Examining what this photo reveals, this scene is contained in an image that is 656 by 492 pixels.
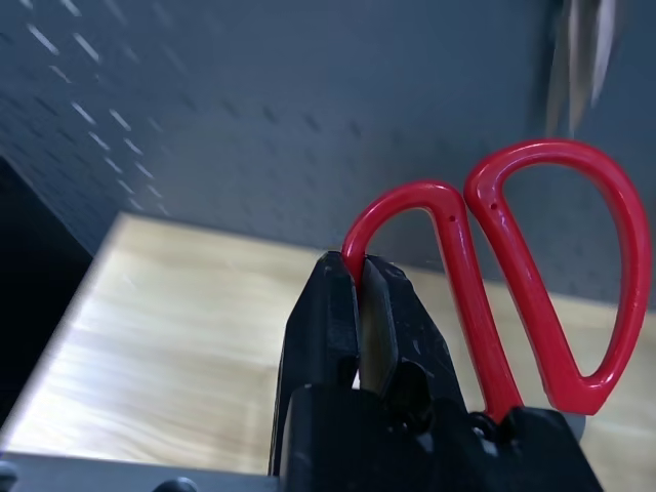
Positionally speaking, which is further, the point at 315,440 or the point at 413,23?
the point at 413,23

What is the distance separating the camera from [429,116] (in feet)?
0.67

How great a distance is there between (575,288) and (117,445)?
348 mm

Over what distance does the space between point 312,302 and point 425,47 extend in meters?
0.14

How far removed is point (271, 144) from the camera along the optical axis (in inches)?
9.38

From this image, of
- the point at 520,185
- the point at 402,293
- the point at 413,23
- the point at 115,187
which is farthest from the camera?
the point at 115,187

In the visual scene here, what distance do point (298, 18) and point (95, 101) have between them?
132mm

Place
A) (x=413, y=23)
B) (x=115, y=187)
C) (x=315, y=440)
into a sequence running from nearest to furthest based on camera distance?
(x=315, y=440) < (x=413, y=23) < (x=115, y=187)

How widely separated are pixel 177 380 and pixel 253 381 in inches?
2.17

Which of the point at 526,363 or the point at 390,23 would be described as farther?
the point at 526,363

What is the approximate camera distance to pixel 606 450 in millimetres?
258

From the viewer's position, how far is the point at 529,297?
0.11 meters

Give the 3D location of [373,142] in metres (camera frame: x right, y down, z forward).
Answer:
(0.028, -0.058, 0.226)

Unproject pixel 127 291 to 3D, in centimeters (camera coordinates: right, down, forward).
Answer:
(-16.0, 3.7, 33.1)

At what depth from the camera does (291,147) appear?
23.8 centimetres

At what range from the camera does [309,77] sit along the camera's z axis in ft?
0.64

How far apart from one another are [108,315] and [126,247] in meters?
0.06

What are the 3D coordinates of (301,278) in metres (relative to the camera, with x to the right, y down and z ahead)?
(-0.018, 0.026, 0.331)

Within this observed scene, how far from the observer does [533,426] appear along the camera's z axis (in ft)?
0.22

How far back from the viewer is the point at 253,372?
0.958 feet

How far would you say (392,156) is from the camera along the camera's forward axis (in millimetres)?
233

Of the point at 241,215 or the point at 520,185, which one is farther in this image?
the point at 241,215

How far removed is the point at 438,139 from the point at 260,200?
0.13 m
